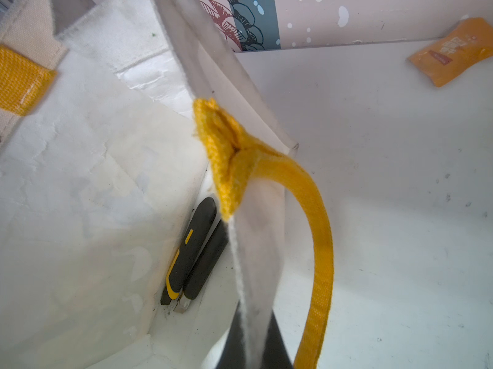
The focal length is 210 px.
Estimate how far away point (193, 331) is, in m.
0.278
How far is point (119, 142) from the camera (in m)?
0.202
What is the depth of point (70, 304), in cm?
20.5
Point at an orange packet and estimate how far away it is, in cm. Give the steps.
Location: (457, 51)
Opposite edges: (449, 33), (469, 67)
Apparent size = √((469 - 449)² + (67 - 33)²) = 39 px
Real size ≈ 5.3 cm
Depth = focal length · real size / apparent size = 210 · 5.3 / 39 = 28.5 cm
